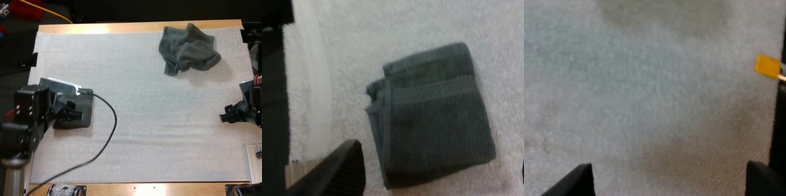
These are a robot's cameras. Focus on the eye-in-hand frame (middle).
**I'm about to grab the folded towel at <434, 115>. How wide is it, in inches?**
6.0 inches

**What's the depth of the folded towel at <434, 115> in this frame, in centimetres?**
39.3 centimetres

